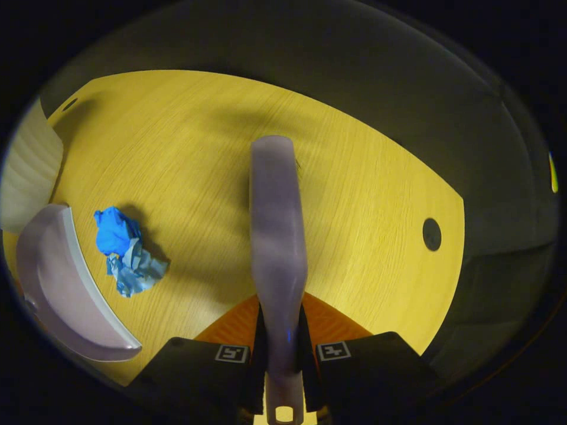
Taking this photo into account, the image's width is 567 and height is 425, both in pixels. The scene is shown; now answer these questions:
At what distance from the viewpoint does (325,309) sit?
0.334 ft

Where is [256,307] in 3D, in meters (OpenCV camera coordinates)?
(-0.017, 0.068, 0.105)

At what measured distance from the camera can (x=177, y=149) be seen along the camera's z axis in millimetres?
168

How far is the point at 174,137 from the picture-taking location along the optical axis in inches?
6.66

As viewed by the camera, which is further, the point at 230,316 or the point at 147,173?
the point at 147,173

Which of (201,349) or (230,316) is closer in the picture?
(201,349)

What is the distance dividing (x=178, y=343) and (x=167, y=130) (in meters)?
0.226

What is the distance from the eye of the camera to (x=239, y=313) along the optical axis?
0.316 feet

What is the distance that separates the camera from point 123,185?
0.148 meters

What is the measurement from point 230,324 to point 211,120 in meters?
0.221

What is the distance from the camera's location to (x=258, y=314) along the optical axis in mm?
97

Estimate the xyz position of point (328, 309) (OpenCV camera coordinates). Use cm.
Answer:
(2.8, 6.8, 10.1)

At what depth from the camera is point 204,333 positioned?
0.072 metres

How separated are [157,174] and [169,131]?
6.1cm

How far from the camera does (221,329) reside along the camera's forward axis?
79 mm

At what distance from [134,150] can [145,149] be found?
1.6 centimetres

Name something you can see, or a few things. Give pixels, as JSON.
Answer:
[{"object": "small broom", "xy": [277, 236]}]

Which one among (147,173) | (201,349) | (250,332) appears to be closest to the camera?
(201,349)
